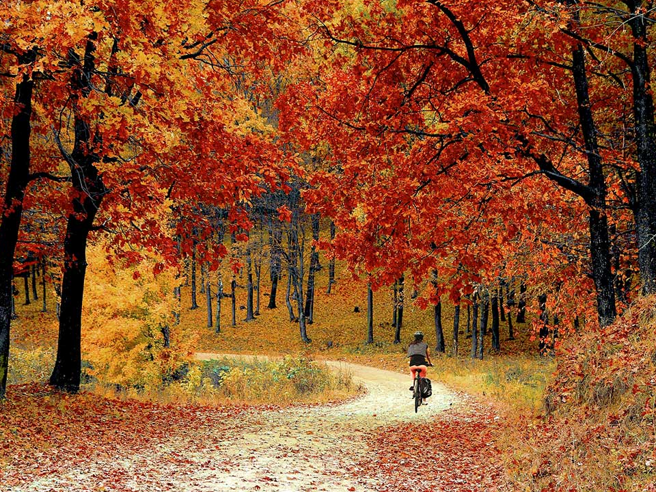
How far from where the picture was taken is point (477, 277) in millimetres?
9526

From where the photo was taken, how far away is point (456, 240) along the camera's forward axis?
10303 millimetres

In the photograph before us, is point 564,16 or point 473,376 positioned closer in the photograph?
point 564,16

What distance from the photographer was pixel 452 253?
10.7 m

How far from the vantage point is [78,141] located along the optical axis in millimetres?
12326

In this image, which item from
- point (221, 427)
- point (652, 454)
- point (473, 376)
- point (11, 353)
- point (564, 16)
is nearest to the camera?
point (652, 454)

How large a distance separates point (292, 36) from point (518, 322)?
130ft

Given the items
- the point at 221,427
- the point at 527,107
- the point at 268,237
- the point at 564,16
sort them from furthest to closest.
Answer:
the point at 268,237, the point at 221,427, the point at 527,107, the point at 564,16

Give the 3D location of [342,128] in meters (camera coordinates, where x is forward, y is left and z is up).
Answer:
(10.39, -0.24, 2.07)

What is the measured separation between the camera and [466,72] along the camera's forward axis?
10.9m

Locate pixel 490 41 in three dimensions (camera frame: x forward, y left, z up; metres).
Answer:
(9.66, -2.64, 3.32)

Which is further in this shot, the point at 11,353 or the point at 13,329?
the point at 13,329

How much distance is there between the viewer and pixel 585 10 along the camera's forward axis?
947 centimetres

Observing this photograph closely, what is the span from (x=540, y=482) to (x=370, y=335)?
31.0m

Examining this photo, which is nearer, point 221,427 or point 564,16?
point 564,16

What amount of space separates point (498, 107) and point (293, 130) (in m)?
3.54

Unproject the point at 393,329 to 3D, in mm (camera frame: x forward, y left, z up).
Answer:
(42817, -4782, -6088)

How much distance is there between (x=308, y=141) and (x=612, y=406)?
245 inches

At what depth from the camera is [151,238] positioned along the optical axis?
36.6 ft

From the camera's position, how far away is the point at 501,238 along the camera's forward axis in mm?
10790

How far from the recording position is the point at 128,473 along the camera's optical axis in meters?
7.88

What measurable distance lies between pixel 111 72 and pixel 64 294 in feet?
17.3

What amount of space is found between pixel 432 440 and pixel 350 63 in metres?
7.41
